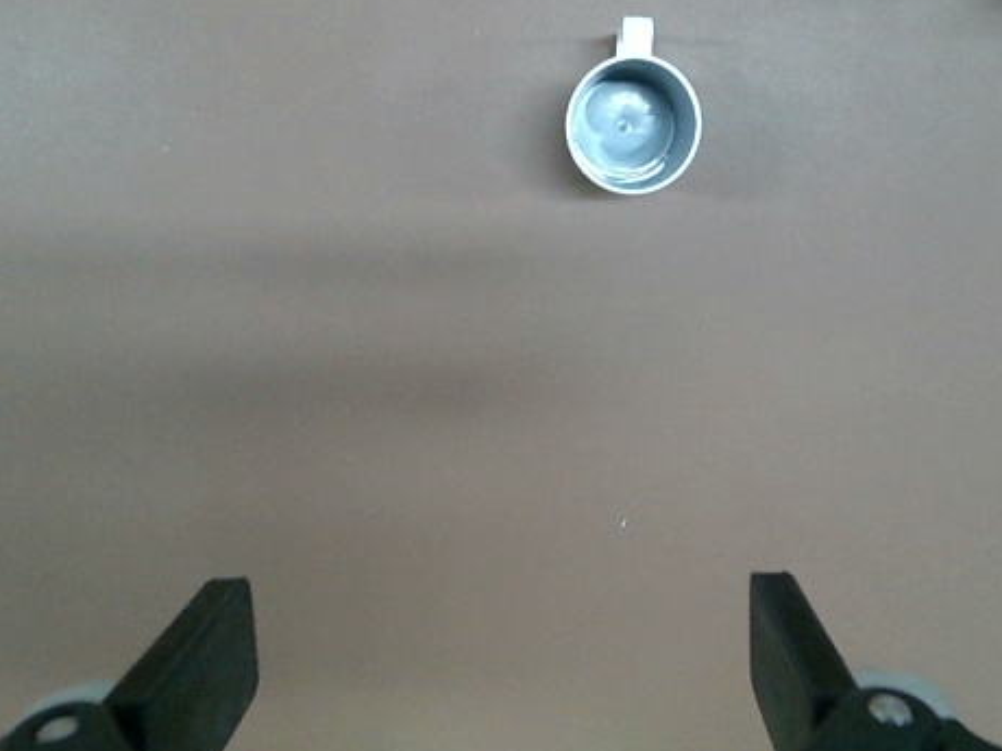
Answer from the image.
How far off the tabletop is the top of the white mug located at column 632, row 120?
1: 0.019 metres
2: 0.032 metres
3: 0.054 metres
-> 3: 0.054 metres
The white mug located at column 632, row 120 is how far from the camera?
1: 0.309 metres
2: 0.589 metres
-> 2: 0.589 metres
